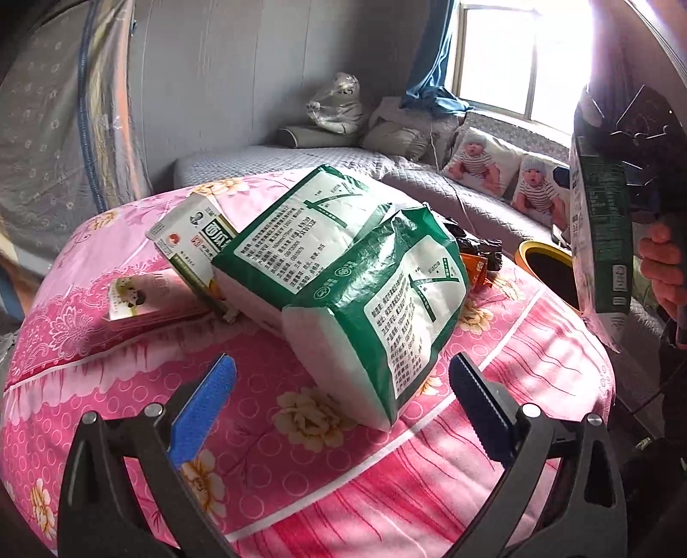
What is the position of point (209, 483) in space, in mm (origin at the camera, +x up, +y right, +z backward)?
(-117, -77, -103)

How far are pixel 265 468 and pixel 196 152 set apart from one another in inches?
75.52

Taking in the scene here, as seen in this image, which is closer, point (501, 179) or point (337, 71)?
point (501, 179)

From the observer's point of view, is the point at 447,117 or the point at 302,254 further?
the point at 447,117

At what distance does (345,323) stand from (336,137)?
6.366 feet

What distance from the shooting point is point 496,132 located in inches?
49.13

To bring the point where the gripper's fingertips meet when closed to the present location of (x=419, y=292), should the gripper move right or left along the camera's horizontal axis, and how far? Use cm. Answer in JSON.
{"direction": "right", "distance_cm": 5.0}

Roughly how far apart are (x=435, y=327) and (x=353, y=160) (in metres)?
1.400

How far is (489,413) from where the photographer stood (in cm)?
6.9

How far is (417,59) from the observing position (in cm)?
142.2

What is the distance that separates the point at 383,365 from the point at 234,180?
1.723 ft

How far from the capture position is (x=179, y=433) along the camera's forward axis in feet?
0.184

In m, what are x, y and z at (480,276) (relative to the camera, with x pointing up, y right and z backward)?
(0.003, 0.137, -0.240)

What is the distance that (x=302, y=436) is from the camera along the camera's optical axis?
0.138 metres

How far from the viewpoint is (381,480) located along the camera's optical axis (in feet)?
0.383

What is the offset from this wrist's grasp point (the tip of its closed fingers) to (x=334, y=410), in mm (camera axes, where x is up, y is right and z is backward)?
(-49, -6, -24)

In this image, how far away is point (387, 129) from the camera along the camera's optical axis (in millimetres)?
1687

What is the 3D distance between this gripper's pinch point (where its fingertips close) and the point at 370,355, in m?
0.018

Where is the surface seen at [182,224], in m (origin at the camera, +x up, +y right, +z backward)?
(0.046, -0.136, -0.190)

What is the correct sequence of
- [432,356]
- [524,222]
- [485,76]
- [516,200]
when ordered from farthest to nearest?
[485,76] > [516,200] > [524,222] > [432,356]

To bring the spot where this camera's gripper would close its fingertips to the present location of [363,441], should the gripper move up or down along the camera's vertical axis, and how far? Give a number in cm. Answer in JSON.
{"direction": "down", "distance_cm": 6.3}

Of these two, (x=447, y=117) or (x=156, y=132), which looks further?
(x=447, y=117)

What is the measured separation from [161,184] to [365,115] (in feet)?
5.400

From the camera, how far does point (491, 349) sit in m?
0.199

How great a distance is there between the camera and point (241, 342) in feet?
0.631

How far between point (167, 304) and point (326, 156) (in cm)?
141.3

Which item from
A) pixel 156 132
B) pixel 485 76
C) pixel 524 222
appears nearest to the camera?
pixel 524 222
